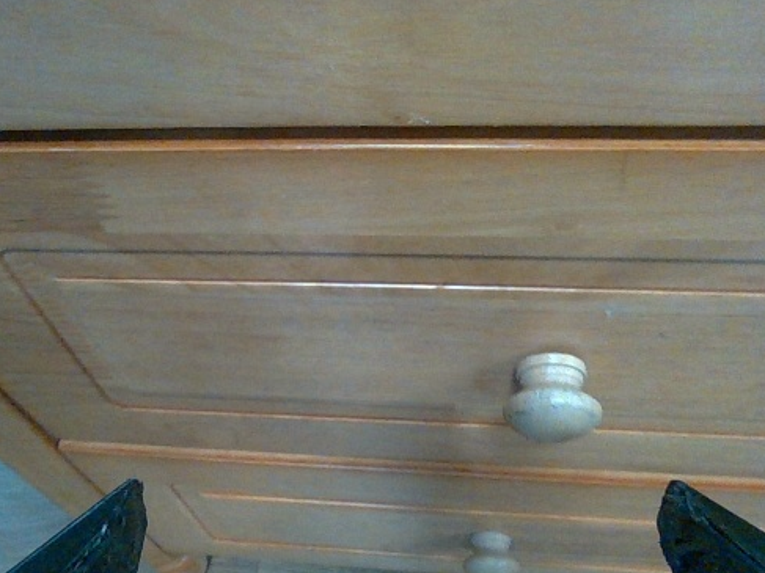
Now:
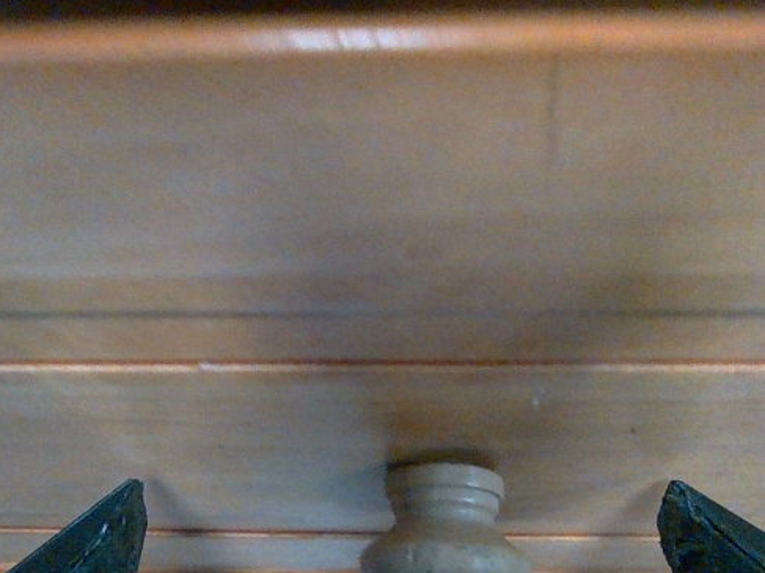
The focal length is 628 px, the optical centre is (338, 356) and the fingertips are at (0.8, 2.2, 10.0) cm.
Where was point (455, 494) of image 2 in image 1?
[560, 369]
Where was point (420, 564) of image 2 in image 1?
[543, 399]
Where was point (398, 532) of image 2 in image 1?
[527, 388]
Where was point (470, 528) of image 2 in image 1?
[569, 385]
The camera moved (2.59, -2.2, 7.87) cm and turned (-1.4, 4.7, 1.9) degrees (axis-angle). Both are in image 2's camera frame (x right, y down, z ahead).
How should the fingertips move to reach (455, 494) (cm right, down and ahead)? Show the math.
In image 1: (560, 369)
Lens distortion: small
With the camera's turn undone = (560, 369) rotated by (1.4, -4.7, -1.9) degrees = (504, 347)
Parallax in y = 347 − 494 = -147 px
Pixels from centre = 347 − 356 = -9 px
Depth = (focal length × move down − pixels from centre × move ahead) ÷ parallax = (628 × (-2.2) − (-9) × 7.87) ÷ (-147) = (-1381.6 − (-70.83)) ÷ (-147) = -1310.77 ÷ (-147) = 8.9 cm
Right of the camera = (x − centre x) × depth ÷ focal length = (455 − 338) × 8.9 ÷ 628 = 1.7 cm
Down from the camera = (y − centre y) × depth ÷ focal length = (494 − 356) × 8.9 ÷ 628 = 2.0 cm
From the fingertips = (right, down, depth) − fingertips = (1.7, 2.0, 8.9) − (0.8, 2.2, 10.0) = (0.9, -0.2, -1.1) cm
Between the fingers? yes
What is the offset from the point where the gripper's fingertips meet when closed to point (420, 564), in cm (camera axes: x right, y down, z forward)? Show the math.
In image 1: (543, 399)
Lens distortion: small
With the camera's turn undone = (543, 399) rotated by (1.4, -4.7, -1.9) degrees = (488, 377)
Parallax in y = 377 − 564 = -187 px
Pixels from centre = 377 − 356 = 21 px
Depth = (focal length × move down − pixels from centre × move ahead) ÷ parallax = (628 × (-2.2) − 21 × 7.87) ÷ (-187) = (-1381.6 − 165.27) ÷ (-187) = -1546.87 ÷ (-187) = 8.3 cm
Right of the camera = (x − centre x) × depth ÷ focal length = (420 − 338) × 8.3 ÷ 628 = 1.1 cm
Down from the camera = (y − centre y) × depth ÷ focal length = (564 − 356) × 8.3 ÷ 628 = 2.7 cm
From the fingertips = (right, down, depth) − fingertips = (1.1, 2.7, 8.3) − (0.8, 2.2, 10.0) = (0.3, 0.5, -1.7) cm
Between the fingers? yes
